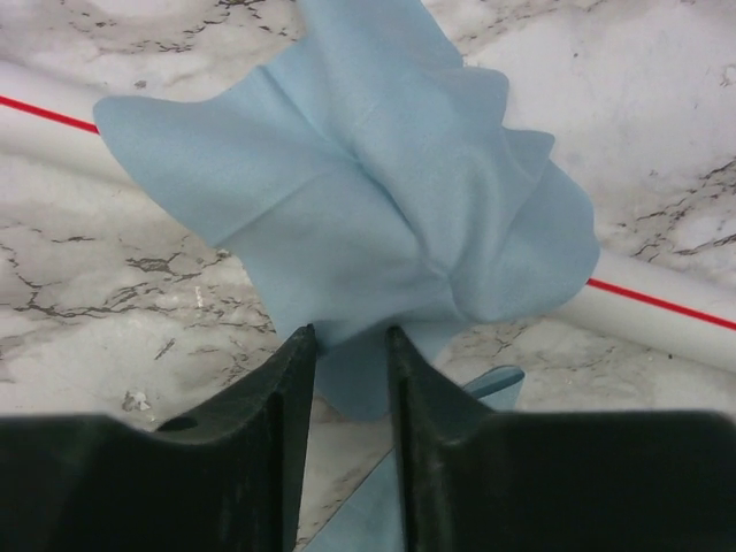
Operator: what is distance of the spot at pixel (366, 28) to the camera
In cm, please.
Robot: Around 13.0 centimetres.
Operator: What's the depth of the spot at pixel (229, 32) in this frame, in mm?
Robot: Roughly 147 millimetres.
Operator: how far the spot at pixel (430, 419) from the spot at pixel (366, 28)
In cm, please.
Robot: Around 11.1 centimetres.
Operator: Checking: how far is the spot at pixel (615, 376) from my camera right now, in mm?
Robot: Somewhere near 158 millimetres.
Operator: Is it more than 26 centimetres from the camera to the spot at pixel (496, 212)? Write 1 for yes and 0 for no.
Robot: 0
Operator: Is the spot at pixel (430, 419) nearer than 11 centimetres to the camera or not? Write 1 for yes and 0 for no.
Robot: 1
